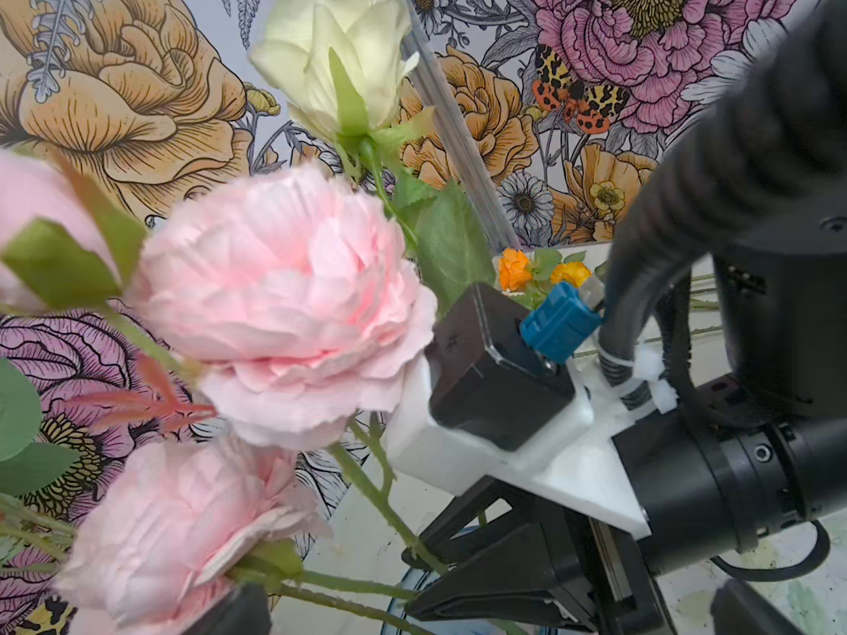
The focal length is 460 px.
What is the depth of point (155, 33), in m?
0.498
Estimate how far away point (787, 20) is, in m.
0.549
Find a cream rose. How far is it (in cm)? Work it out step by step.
Location: (319, 21)
Endpoints: (267, 24), (399, 86)
Apparent size = √((399 - 267)² + (86 - 24)²) = 146 px
True size ≈ 6.3 cm
Depth = focal length · true size / apparent size = 460 · 6.3 / 146 = 19.8 cm
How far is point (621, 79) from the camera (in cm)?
67.4
